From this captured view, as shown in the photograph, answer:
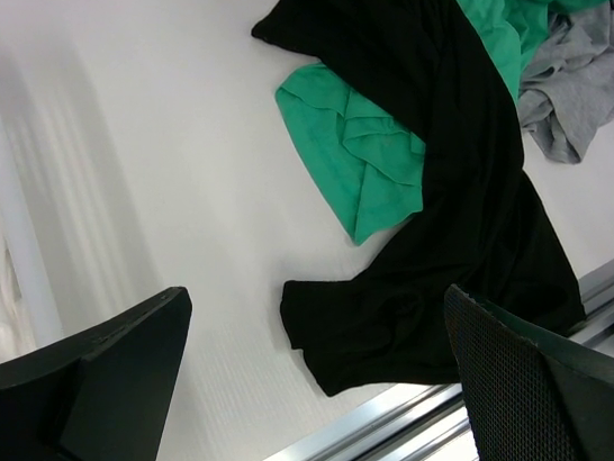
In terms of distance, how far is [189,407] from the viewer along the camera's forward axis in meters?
0.32

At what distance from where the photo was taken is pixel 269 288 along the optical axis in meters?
0.36

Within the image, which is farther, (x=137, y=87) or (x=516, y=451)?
(x=137, y=87)

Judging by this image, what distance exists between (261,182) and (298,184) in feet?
0.11

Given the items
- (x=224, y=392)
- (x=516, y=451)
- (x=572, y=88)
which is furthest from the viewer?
(x=572, y=88)

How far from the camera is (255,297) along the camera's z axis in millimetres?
353

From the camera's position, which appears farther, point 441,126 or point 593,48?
point 593,48

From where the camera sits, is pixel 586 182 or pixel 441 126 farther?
pixel 586 182

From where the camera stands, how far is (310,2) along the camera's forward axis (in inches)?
16.12

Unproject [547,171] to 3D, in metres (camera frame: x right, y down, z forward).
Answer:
(0.243, -0.060, 0.441)

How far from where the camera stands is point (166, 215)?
0.36m

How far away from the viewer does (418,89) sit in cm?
38.5

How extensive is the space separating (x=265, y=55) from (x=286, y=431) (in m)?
0.33

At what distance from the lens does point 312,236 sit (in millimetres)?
376

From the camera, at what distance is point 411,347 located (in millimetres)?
337

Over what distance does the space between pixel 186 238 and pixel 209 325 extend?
2.84 inches

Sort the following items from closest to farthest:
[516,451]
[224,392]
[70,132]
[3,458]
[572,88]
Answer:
[3,458]
[516,451]
[224,392]
[70,132]
[572,88]

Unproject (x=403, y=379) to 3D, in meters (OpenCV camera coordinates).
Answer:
(0.074, 0.115, 0.336)

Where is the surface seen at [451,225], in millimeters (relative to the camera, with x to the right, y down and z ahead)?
(119, -4, 361)

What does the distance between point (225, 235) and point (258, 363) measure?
0.348 feet

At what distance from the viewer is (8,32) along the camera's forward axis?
1.239ft

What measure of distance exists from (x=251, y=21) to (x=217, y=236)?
216 mm

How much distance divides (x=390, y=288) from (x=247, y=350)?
12.1 centimetres
